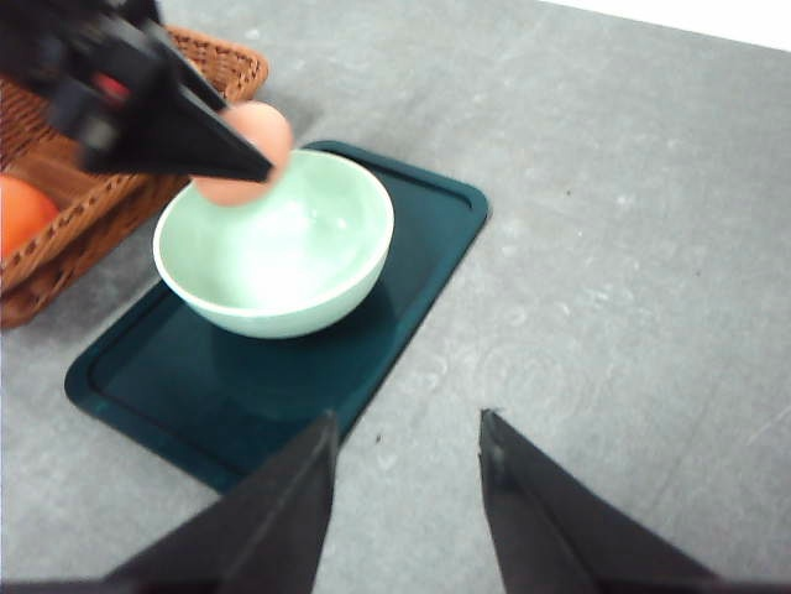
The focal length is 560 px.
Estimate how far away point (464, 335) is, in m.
0.344
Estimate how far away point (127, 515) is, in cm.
27.8
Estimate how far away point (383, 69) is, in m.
0.534
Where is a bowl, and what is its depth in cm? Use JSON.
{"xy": [278, 254], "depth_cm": 36.4}
